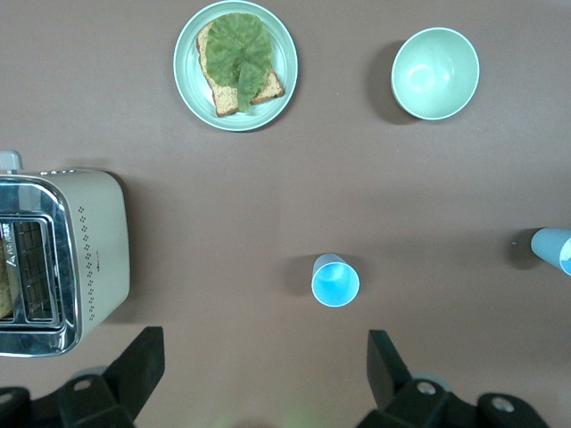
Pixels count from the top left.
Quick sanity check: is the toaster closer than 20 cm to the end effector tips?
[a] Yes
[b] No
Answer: b
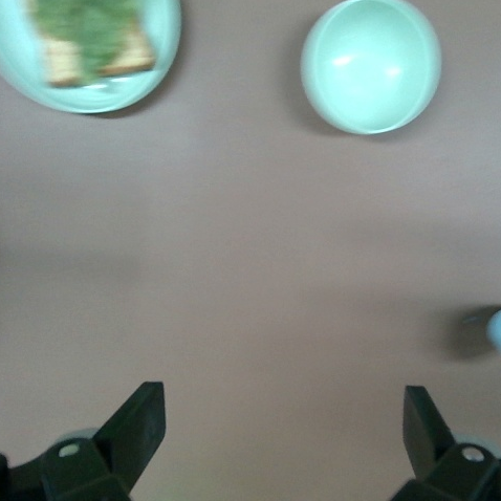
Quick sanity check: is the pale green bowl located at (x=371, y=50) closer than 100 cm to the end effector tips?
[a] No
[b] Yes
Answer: b
